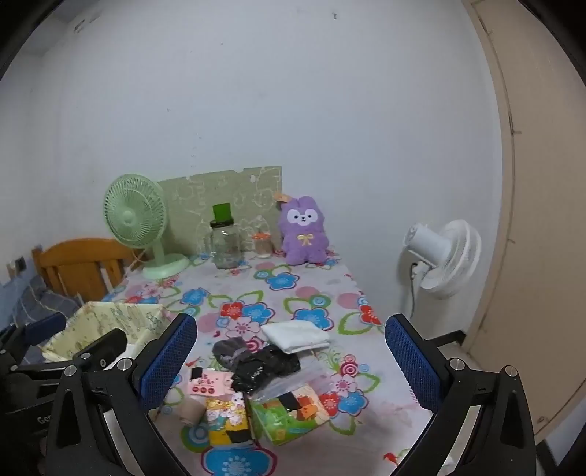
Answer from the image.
(1) Does dragging the green fan @ (135, 210) rightward take it away from the middle of the image?
Solution: No
(2) Looking at a see-through print of this image from the printed side, is the purple plush rabbit @ (306, 242) to the left or right of the green fan @ (135, 210)?
Solution: Right
